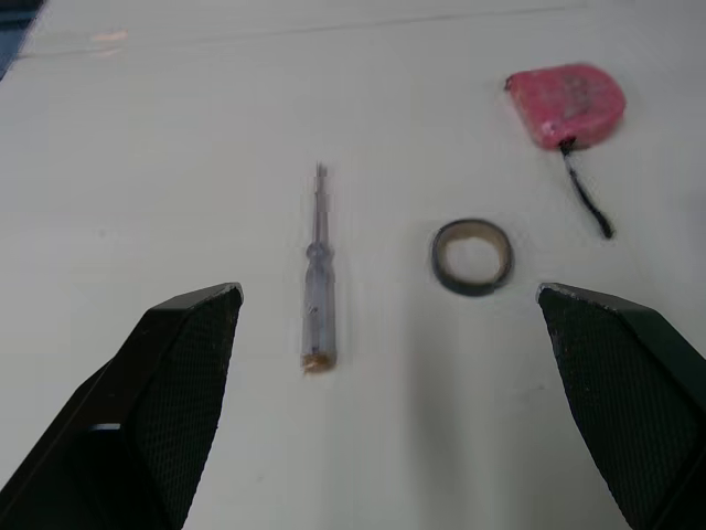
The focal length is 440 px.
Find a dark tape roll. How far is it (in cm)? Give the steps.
Position in the image: (464, 229)
Edge pixels: (431, 257), (512, 257)
Size in pixels = 512 − 431 = 81 px
True size ≈ 4.1 cm
Depth = focal length × true size / size in pixels = 440 × 4.1 / 81 = 22.3 cm
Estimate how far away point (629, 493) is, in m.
0.069
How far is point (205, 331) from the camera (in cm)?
8.0
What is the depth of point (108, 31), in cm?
38.5
